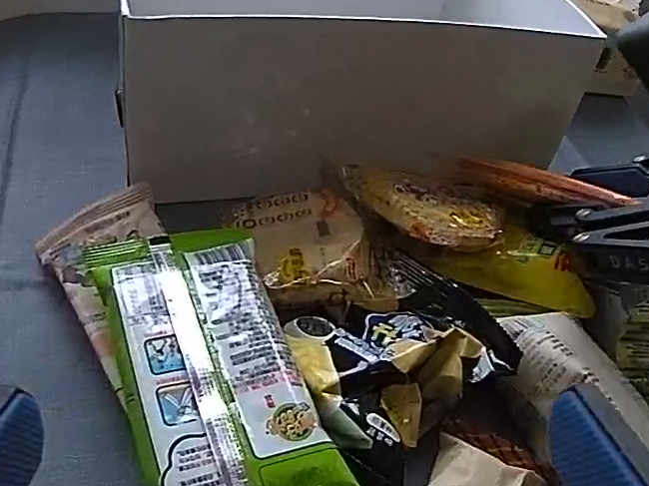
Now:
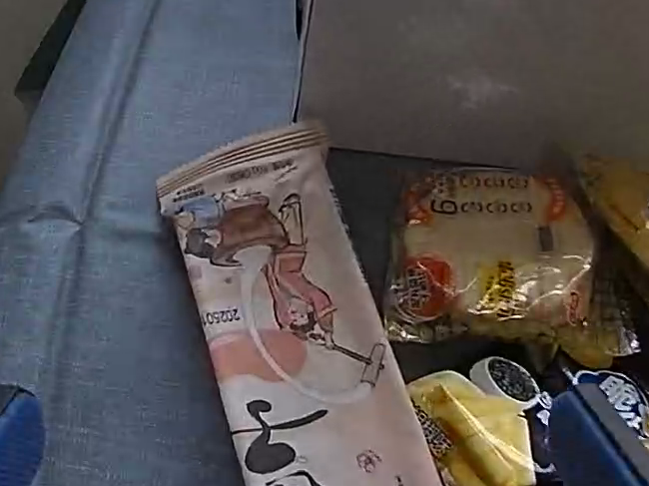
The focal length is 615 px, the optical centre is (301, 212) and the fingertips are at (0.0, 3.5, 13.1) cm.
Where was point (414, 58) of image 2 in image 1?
[212, 124]
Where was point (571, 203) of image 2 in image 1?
[341, 201]
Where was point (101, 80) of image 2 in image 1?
out of view
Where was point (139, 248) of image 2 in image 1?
[30, 292]
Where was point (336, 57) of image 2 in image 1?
[151, 134]
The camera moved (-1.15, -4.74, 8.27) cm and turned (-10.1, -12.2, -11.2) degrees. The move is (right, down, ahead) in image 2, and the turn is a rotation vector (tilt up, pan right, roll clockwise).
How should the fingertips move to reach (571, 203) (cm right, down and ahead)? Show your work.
In image 1: (341, 201)
Lens distortion: noticeable, but triangulation still works here
Without the rotation = (341, 201) rotated by (10.1, 12.2, 11.2) degrees = (490, 111)
Disparity in y = 111 − 203 = -92 px
Pixels from centre = 111 − 212 = -101 px
Depth = (focal length × move down − pixels from centre × move ahead) / disparity = (615 × (-4.74) − (-101) × 8.27) / (-92) = (-2915.1 − (-835.27)) / (-92) = -2079.83 / (-92) = 22.6 cm
Right of the camera ≈ 10.7 cm
Down from the camera ≈ -0.4 cm
Offset = (right, down, depth) − fingertips = (10.7, -0.4, 22.6) − (0.0, 3.5, 13.1) = (10.7, -3.9, 9.5) cm
Is that point where the fingertips would close? no
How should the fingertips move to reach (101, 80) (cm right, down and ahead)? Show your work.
In image 1: out of view, so can't triangulate
Estimated depth ≈ 27.6 cm
Right of the camera ≈ -9.5 cm
Down from the camera ≈ -6.3 cm
Offset = (right, down, depth) − fingertips = (-9.5, -6.3, 27.6) − (0.0, 3.5, 13.1) = (-9.5, -9.8, 14.5) cm
Is that point where the fingertips would close? no
